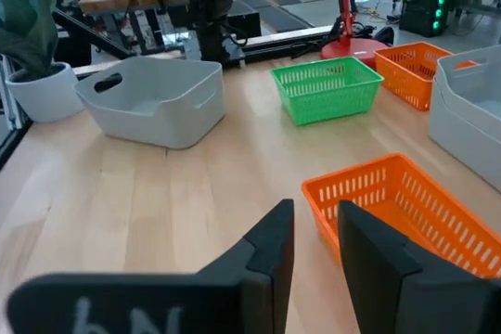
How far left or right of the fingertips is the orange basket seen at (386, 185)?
Looks like 9.4 cm to the right.

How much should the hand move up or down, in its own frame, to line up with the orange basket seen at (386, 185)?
The up/down offset of the orange basket seen at (386, 185) from the tool axis, in the end effector's frame, is 7.4 cm down.

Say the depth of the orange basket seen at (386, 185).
The camera is 31.7 cm from the orange basket seen at (386, 185).

